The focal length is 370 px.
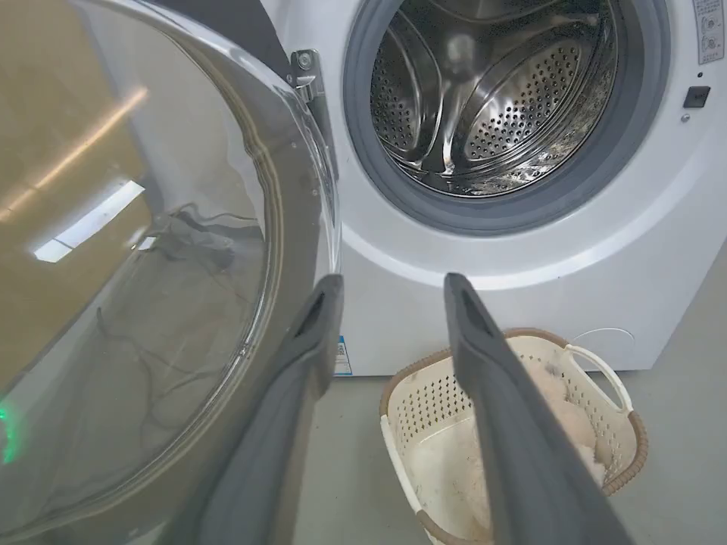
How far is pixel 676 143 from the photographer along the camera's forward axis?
1.274 feet

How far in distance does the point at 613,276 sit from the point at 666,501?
1.110ft

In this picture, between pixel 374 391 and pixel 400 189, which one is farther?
pixel 374 391

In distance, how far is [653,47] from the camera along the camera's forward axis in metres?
0.332

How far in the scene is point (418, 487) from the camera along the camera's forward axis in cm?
55.5

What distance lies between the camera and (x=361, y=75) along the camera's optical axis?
394 millimetres

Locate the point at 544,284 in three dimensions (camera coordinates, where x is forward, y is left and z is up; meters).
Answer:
(0.517, -0.264, -0.019)

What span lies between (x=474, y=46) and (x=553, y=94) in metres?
0.187

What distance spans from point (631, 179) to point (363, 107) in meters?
0.343

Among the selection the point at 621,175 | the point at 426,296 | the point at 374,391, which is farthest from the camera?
the point at 374,391

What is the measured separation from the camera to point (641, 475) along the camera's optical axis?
1.696ft

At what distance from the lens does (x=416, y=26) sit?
680 mm

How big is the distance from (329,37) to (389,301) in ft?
1.173

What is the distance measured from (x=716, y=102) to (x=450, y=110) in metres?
0.490

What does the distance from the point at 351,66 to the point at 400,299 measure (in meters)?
0.325

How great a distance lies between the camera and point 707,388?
1.956 feet

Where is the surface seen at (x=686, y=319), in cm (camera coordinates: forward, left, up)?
(71.8, -69.4, -10.4)

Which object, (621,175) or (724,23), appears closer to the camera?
(724,23)

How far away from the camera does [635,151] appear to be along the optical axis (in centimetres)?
40.7

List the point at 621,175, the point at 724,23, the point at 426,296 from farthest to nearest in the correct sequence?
the point at 426,296
the point at 621,175
the point at 724,23

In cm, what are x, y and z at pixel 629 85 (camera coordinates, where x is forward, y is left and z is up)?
(37.4, -29.7, 21.1)

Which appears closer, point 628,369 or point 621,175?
point 621,175

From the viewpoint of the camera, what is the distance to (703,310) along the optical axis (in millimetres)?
729
